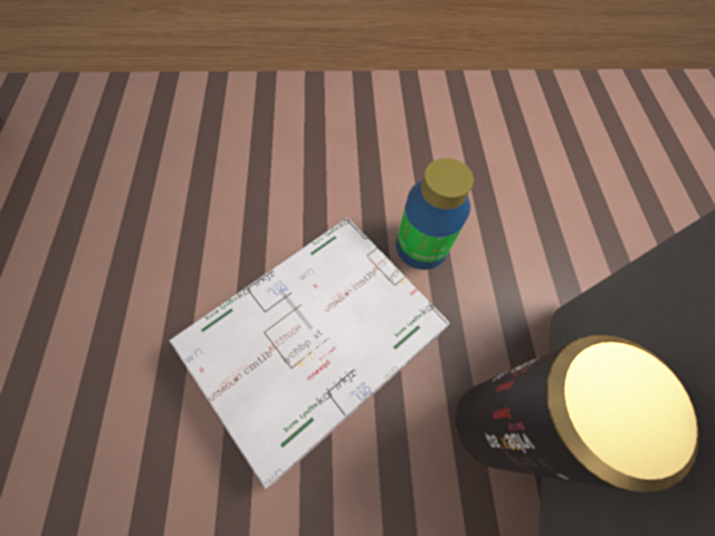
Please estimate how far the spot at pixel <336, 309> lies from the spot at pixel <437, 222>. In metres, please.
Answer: ~0.087 metres
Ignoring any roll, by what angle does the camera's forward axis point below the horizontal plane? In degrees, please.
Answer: ~65°
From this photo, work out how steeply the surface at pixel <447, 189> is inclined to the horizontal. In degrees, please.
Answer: ~1°
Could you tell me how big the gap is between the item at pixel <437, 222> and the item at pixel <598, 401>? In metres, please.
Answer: ~0.093 metres
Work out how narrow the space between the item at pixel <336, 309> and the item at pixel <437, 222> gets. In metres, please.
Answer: ~0.021 metres
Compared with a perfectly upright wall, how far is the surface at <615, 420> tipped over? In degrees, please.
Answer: ~90°
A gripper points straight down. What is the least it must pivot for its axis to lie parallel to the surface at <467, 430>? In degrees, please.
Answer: ~0°
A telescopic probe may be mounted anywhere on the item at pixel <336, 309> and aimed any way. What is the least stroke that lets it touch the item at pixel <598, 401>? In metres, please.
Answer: ~0.040 metres
